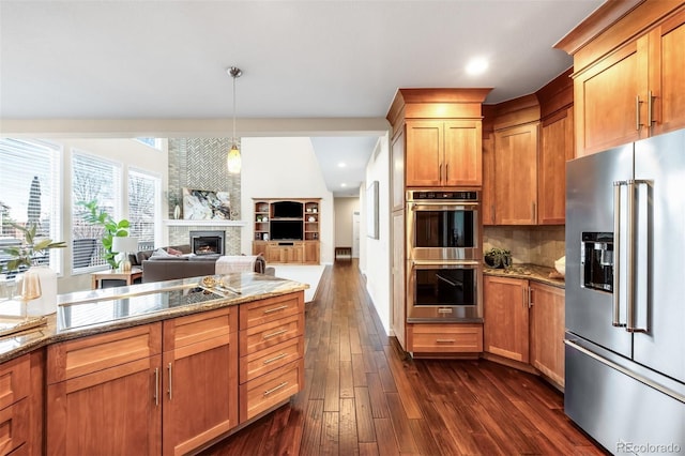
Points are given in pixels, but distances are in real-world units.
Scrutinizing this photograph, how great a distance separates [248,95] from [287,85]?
0.48 meters

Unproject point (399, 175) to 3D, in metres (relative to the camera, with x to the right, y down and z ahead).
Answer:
(0.60, -0.55, 3.09)

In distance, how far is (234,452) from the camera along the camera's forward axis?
1726 mm

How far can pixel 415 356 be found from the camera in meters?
2.92

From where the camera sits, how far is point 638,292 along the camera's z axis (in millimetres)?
1505

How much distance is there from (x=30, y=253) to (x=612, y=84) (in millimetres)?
3329

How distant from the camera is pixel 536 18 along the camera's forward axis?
1850mm

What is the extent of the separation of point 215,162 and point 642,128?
10.5 m

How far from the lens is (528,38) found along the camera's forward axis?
2.04m

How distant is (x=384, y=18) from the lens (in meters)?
1.83

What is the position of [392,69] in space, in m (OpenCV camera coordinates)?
(0.41, -1.31, 2.44)

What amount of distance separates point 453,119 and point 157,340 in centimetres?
288

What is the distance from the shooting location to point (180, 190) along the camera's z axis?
925 centimetres

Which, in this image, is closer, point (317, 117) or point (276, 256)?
point (317, 117)

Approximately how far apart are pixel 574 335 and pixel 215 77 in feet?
11.0

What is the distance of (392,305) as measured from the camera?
11.5ft

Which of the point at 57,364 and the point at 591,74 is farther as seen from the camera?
the point at 591,74

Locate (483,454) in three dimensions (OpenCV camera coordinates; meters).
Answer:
(0.81, 1.31, 1.72)

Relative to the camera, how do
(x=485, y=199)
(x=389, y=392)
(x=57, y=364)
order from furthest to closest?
(x=485, y=199) → (x=389, y=392) → (x=57, y=364)

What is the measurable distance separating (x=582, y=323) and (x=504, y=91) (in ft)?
6.91

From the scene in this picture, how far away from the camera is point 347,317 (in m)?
4.24

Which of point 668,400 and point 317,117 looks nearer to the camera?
point 668,400

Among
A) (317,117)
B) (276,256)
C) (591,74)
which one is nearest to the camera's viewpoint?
(591,74)
